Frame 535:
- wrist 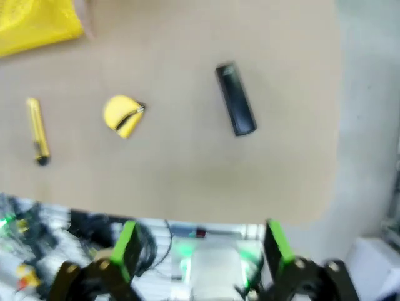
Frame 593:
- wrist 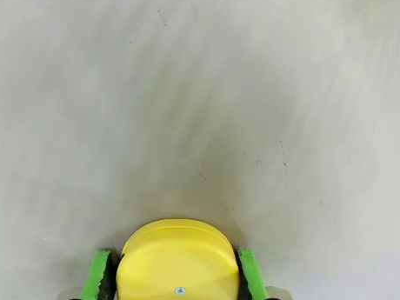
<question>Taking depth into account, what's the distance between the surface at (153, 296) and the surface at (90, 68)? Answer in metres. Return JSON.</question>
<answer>{"answer_m": 0.10}</answer>
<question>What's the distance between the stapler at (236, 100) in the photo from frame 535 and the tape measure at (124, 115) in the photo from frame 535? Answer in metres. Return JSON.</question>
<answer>{"answer_m": 0.18}</answer>
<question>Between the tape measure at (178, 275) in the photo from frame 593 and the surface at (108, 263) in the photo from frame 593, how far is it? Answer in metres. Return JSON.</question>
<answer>{"answer_m": 0.03}</answer>
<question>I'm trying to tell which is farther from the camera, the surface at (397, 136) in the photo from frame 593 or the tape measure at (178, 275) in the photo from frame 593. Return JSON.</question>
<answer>{"answer": "surface at (397, 136) in the photo from frame 593"}</answer>
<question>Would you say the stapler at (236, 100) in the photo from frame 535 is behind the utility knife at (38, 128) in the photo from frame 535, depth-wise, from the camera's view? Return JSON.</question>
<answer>{"answer": false}</answer>
